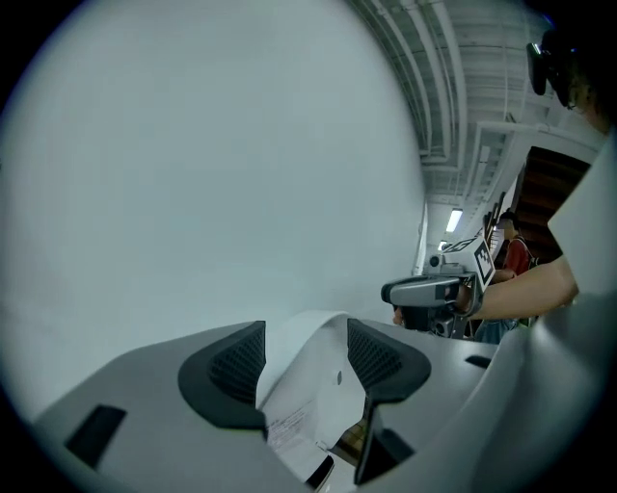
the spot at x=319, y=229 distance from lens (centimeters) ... 30.5
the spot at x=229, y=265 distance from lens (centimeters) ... 19.1
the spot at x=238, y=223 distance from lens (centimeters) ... 19.0
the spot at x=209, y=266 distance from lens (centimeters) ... 17.1
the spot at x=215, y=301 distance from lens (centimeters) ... 18.2
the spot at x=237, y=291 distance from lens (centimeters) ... 20.4
